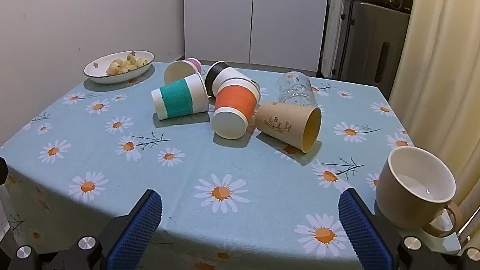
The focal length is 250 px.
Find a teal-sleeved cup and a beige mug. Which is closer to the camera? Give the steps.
Teal-sleeved cup: pixel (181, 101), depth ~ 40.7 cm
Beige mug: pixel (415, 195), depth ~ 20.5 cm
Comparison: 20.5 < 40.7
Closer to the camera: beige mug
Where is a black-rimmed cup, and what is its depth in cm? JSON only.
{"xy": [221, 75], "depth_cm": 45.8}
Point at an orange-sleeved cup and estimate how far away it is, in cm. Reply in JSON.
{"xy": [233, 112], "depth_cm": 36.0}
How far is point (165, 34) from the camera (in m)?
1.515
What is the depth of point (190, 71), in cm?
48.8
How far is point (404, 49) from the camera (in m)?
1.034
